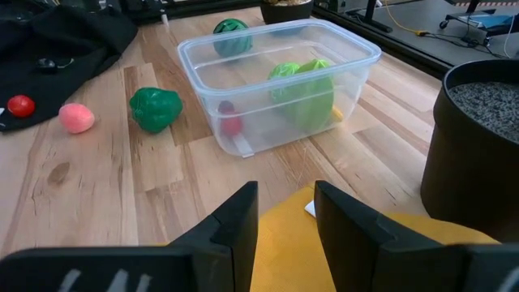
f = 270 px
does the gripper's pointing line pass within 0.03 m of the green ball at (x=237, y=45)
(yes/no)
no

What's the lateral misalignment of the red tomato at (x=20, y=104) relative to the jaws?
left: 0.292 m

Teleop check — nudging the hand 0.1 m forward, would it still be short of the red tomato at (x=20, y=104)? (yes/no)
yes

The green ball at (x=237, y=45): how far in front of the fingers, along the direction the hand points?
0.222 m

